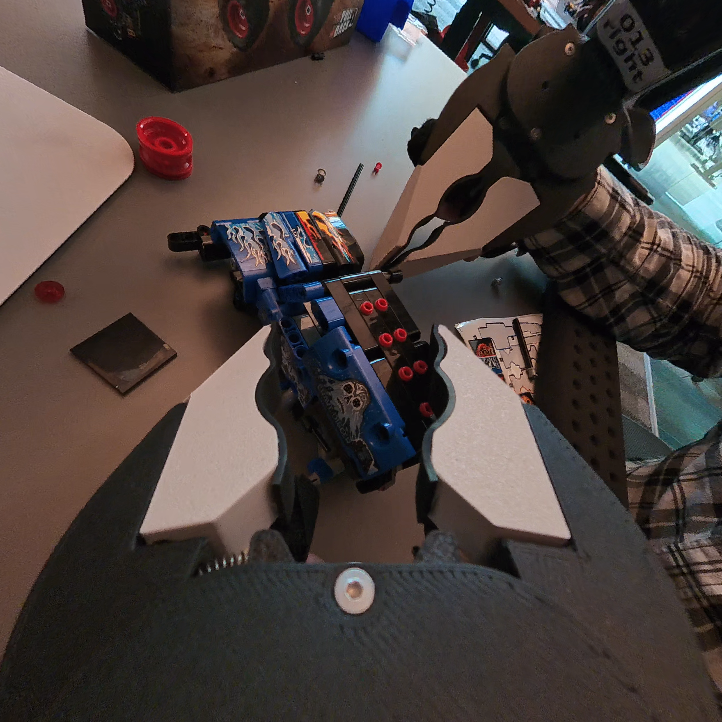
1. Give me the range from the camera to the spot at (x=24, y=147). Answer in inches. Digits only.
7.1
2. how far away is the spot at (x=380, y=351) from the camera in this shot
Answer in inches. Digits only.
5.3
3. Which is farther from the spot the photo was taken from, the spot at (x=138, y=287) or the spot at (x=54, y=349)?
spot at (x=138, y=287)
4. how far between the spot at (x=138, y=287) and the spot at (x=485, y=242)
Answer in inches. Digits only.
7.7
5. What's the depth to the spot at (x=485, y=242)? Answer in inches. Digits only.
7.4
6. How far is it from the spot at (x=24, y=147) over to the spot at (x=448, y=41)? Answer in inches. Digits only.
65.4
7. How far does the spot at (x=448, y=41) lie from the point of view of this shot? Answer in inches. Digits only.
50.7
